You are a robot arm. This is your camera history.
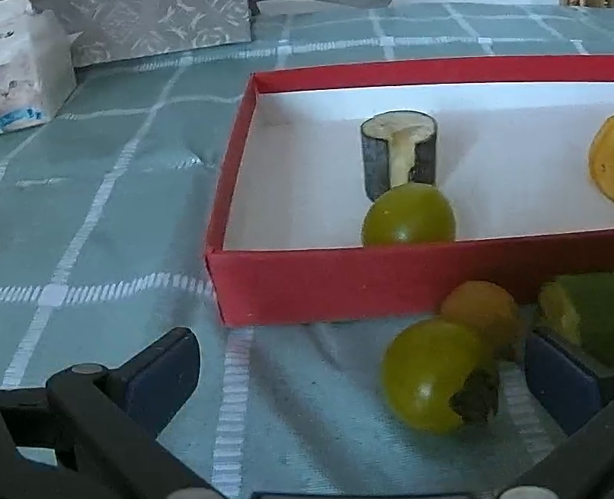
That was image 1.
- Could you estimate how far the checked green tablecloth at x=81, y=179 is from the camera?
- The camera depth at the checked green tablecloth at x=81, y=179 is 317 mm.
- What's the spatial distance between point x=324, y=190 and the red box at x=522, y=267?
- The distance of point x=324, y=190 from the red box at x=522, y=267 is about 121 mm.
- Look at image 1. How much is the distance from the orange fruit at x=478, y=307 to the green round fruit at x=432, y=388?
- The Euclidean distance from the orange fruit at x=478, y=307 to the green round fruit at x=432, y=388 measures 41 mm.
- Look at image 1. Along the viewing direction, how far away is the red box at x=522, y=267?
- Along the camera's viewing axis, the red box at x=522, y=267 is 184 mm out.
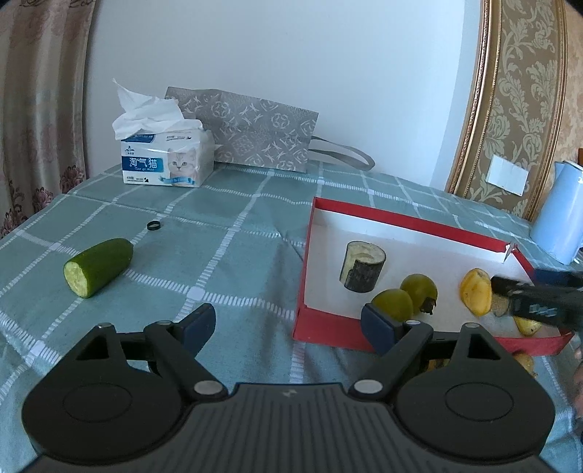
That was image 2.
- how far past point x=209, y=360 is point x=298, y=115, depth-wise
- The depth of point x=298, y=115 exceeds that of point x=209, y=360 by 290 mm.
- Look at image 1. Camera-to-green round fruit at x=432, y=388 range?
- The distance from the camera to the green round fruit at x=432, y=388 comes out to 142 mm.
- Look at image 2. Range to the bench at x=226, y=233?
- The distance between the lens and the bench at x=226, y=233 is 289 mm.
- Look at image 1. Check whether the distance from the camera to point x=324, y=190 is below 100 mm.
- no
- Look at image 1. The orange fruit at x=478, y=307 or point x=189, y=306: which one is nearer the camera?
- Between the orange fruit at x=478, y=307 and point x=189, y=306, the one more in the foreground is the orange fruit at x=478, y=307.
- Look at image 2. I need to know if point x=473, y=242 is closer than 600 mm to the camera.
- yes
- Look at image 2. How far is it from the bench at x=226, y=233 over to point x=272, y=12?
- A straight line from the bench at x=226, y=233 to point x=272, y=12 would be 702 mm long.
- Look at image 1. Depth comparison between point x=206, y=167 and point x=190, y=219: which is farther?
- Given point x=206, y=167 and point x=190, y=219, the farther one from the lens is point x=206, y=167.
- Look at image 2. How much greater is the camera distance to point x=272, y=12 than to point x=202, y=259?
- Point x=272, y=12 is more remote from the camera than point x=202, y=259 by 322 mm.
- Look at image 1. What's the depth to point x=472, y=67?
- The camera depth at point x=472, y=67 is 338 mm.
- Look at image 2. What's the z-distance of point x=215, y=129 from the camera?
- The z-distance from the camera to point x=215, y=129 is 451 mm.
